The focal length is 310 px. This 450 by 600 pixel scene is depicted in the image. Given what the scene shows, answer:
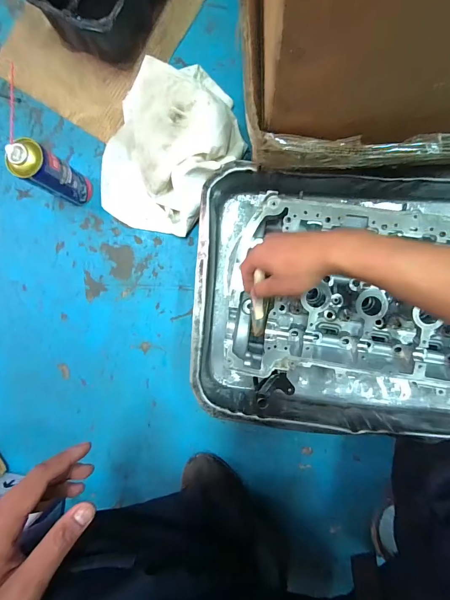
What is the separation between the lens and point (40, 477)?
0.254m

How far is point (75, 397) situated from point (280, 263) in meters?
0.550

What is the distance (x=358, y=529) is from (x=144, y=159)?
0.818 meters

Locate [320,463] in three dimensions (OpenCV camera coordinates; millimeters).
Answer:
(191, 327, 627)

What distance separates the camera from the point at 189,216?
0.576m

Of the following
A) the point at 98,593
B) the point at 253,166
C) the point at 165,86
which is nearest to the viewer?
the point at 98,593

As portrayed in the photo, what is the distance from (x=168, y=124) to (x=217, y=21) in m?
0.260

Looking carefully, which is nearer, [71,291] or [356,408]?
[356,408]

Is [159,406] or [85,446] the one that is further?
[159,406]

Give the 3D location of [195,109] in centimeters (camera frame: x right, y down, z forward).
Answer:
(-5.2, -34.0, 55.8)

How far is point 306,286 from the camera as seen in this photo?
34.6cm

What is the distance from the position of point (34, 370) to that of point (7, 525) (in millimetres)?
529

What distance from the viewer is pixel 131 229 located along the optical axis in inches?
25.14

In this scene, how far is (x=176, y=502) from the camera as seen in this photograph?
48.8cm

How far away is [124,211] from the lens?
0.637 m

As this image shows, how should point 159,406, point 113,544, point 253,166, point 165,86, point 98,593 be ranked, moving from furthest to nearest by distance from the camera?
1. point 159,406
2. point 165,86
3. point 253,166
4. point 113,544
5. point 98,593

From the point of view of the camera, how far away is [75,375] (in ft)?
2.179

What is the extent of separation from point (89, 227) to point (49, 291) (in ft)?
0.529

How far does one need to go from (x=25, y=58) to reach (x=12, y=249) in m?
0.407

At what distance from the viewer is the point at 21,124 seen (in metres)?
0.641

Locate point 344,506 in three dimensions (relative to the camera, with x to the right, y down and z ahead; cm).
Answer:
(23.6, 41.0, 62.1)

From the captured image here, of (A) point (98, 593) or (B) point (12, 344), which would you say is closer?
(A) point (98, 593)

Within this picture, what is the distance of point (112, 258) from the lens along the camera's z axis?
0.649 meters
